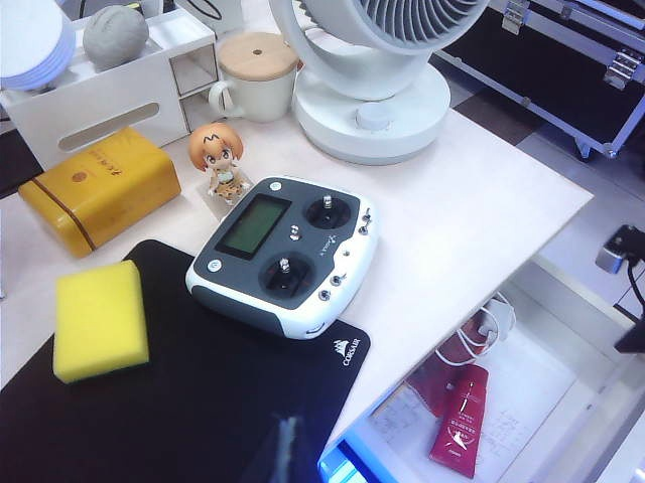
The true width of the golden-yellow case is 94 mm.
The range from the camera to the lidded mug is 571 mm.
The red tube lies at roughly 540 mm from the camera.
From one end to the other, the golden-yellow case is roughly 132 mm.
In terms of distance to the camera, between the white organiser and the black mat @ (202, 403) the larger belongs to the white organiser.
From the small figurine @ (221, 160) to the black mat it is 242 mm.
